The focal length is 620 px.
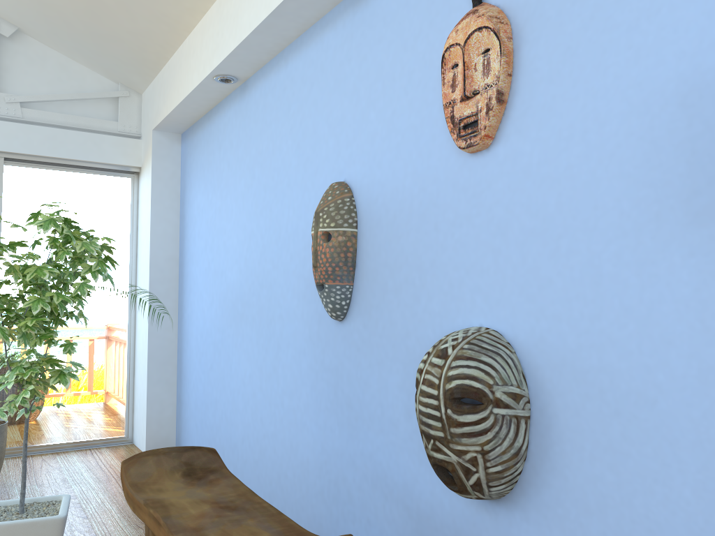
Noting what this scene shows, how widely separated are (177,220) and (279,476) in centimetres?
218

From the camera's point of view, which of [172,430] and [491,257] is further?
[172,430]

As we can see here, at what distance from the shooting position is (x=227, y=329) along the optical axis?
3447 mm

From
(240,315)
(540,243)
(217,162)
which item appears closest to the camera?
(540,243)

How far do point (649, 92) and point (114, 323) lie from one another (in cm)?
403

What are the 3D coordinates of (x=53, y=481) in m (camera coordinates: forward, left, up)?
(3.49, 1.72, -1.21)

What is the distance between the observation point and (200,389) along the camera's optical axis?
381cm

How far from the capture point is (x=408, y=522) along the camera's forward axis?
1.97 metres

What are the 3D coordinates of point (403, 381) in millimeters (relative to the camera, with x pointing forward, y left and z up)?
(2016, -151, -369)

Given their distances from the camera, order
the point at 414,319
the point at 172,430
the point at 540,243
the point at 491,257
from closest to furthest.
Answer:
the point at 540,243
the point at 491,257
the point at 414,319
the point at 172,430

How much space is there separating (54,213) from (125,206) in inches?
88.5

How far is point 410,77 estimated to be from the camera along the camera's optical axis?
2.04 m

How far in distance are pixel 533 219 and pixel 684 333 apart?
1.55ft

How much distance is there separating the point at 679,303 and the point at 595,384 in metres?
0.27

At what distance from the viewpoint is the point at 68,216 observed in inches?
171

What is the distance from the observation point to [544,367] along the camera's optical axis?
1519 mm

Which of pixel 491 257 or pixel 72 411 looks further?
pixel 72 411

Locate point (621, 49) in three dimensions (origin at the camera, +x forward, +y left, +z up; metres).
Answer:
(1.36, -0.58, 0.48)

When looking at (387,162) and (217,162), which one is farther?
(217,162)

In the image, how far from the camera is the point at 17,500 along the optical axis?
2428 mm

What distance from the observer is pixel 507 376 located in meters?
1.55

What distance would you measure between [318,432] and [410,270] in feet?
2.91

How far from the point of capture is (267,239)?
9.86 feet
